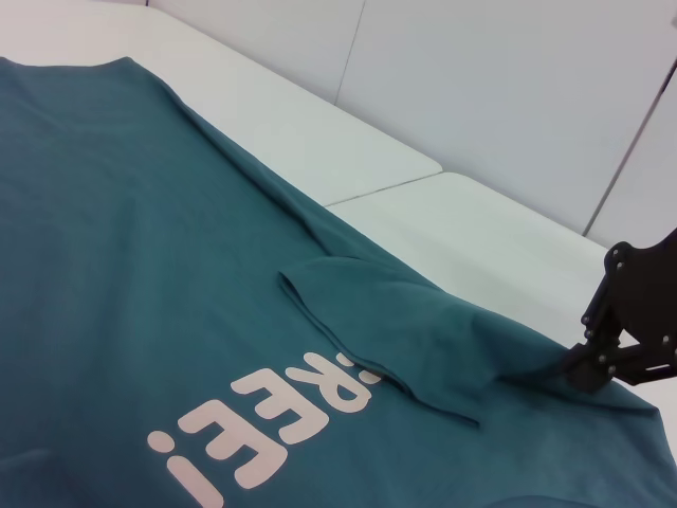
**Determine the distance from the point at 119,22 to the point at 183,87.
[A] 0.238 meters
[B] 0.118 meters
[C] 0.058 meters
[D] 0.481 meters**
[A]

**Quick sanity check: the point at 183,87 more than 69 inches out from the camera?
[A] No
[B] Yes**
[A]

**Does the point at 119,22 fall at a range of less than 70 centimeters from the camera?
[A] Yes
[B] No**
[B]

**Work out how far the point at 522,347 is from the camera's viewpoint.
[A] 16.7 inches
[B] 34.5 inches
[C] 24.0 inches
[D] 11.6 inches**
[A]

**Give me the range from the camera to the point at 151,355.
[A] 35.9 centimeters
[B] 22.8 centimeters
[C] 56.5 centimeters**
[A]

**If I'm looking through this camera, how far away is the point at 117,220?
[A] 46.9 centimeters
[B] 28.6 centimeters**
[A]

